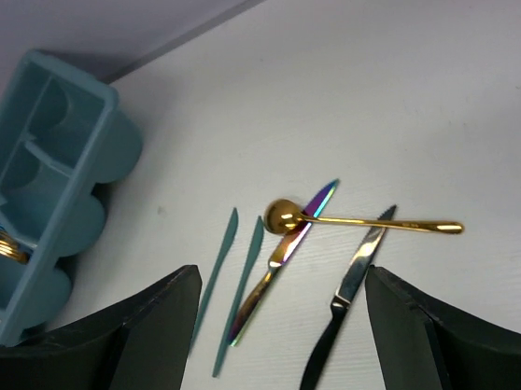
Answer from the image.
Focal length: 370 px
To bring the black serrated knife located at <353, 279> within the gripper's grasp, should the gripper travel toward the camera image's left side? no
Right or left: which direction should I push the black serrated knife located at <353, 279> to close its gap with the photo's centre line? left
